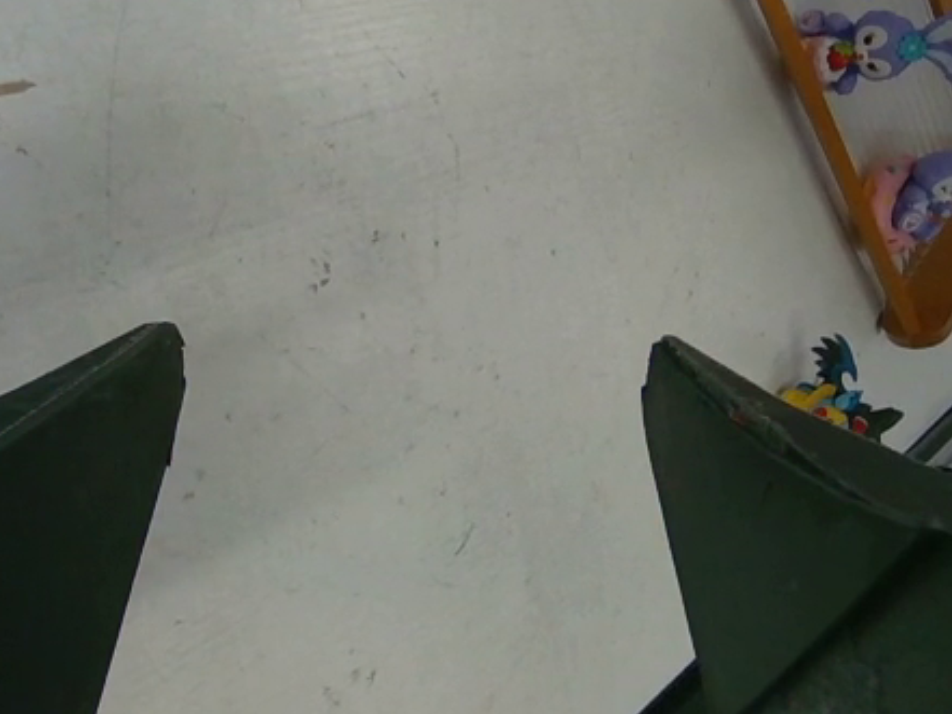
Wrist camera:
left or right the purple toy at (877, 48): Right
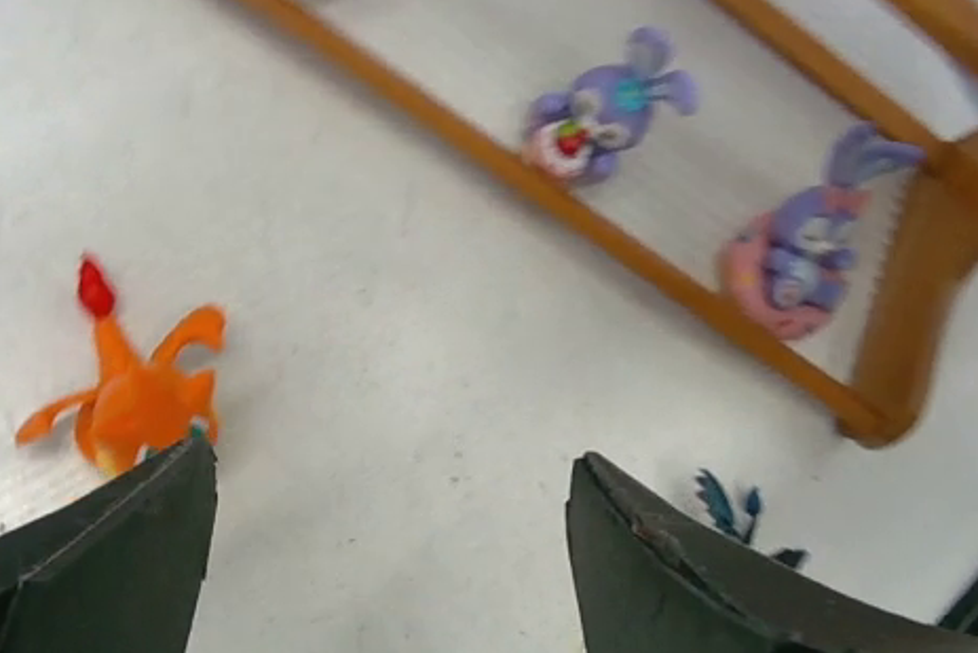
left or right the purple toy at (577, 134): Right
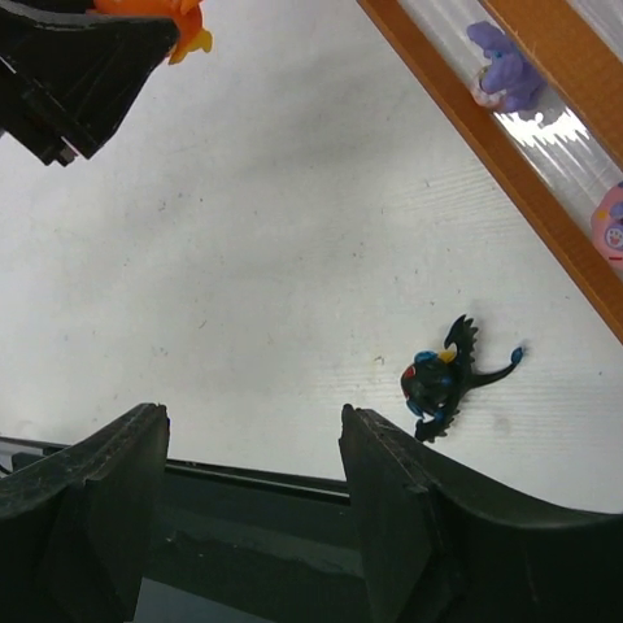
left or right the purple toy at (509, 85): Right
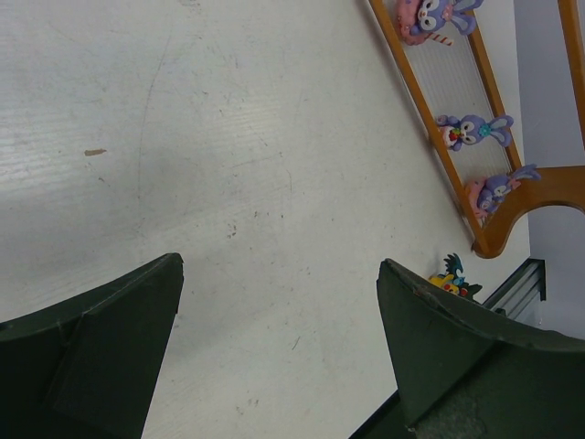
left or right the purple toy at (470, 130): Right
